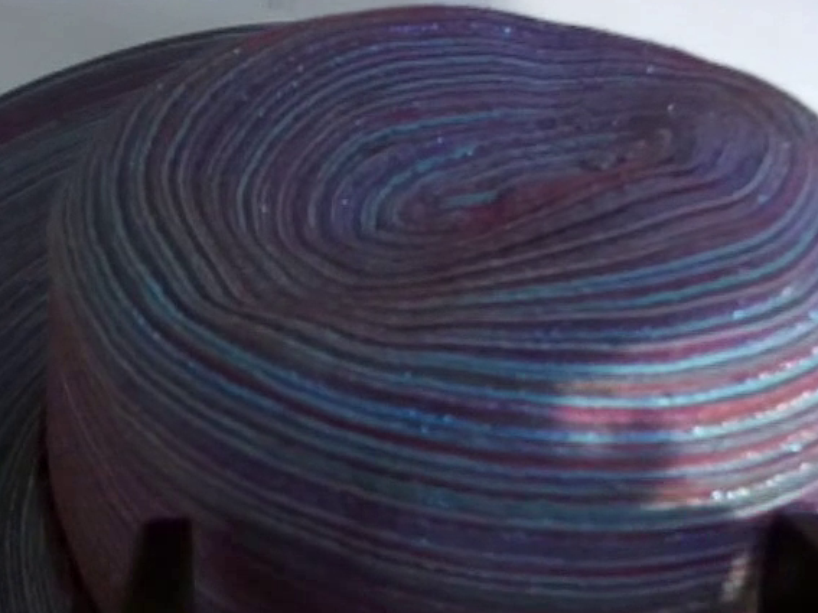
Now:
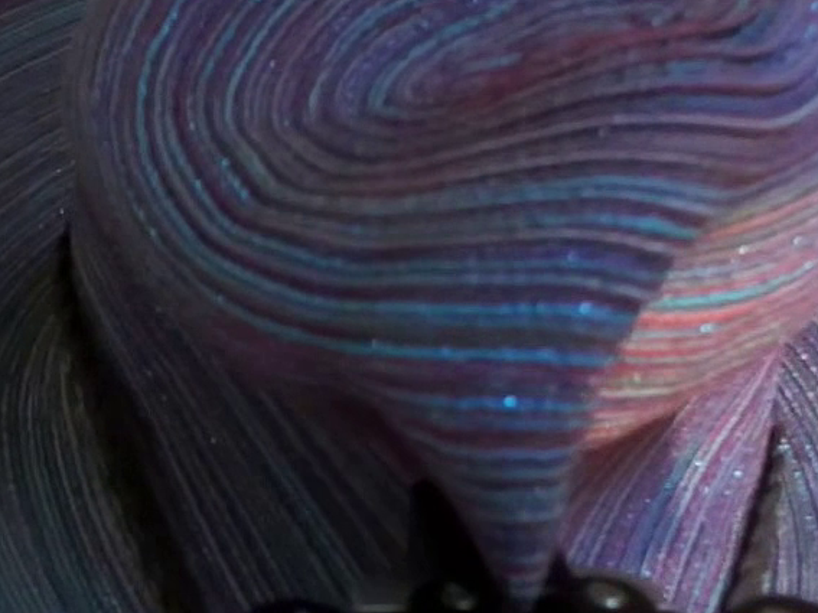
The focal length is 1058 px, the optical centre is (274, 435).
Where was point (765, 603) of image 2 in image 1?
on the gripper
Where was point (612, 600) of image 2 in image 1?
on the gripper
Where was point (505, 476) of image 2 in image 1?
moved
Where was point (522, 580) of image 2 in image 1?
on the gripper
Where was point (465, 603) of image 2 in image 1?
on the gripper
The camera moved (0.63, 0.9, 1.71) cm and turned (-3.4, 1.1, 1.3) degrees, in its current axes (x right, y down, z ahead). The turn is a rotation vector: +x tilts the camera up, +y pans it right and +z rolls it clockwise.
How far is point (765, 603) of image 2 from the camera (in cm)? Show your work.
Same point in image 1: it moves with the camera, so can't triangulate
Depth ~ 12.3 cm
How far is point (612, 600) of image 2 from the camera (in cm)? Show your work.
Same point in image 1: it moves with the camera, so can't triangulate
Depth ~ 12.6 cm
